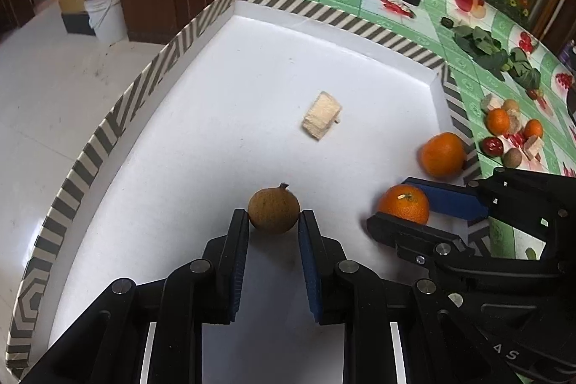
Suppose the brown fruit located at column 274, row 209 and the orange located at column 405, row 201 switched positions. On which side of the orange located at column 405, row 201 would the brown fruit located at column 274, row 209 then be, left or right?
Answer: right
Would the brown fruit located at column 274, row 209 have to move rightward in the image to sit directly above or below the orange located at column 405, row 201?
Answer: yes
